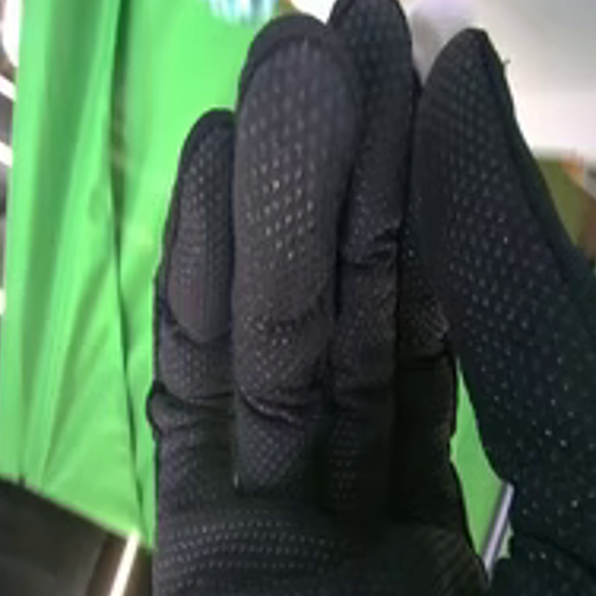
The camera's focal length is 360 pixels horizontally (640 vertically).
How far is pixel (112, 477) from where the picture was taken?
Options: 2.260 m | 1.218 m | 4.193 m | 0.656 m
1.218 m
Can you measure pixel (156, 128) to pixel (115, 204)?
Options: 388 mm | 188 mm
188 mm
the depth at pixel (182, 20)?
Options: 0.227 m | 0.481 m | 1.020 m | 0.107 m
1.020 m
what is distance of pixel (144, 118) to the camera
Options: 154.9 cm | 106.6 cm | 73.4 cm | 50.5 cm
106.6 cm
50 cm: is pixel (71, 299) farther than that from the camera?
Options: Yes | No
Yes
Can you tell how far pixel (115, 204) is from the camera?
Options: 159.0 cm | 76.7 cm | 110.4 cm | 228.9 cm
110.4 cm
